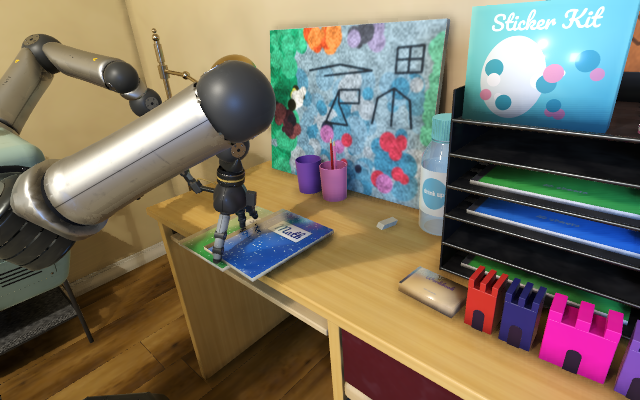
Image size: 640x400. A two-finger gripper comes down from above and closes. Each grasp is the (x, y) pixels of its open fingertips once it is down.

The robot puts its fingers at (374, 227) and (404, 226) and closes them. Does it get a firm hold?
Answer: No

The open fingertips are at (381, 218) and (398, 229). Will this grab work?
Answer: Yes

